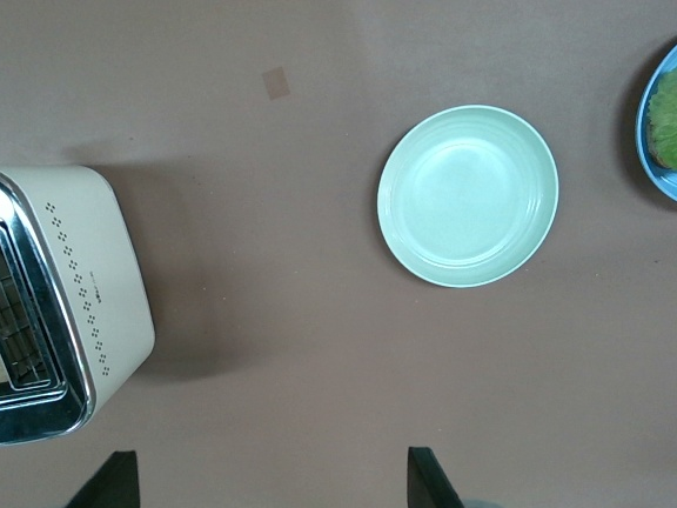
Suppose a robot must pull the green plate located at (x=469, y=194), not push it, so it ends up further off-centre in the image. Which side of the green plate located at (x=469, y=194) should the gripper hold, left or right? Right
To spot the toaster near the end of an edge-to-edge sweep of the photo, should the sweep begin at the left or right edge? Right
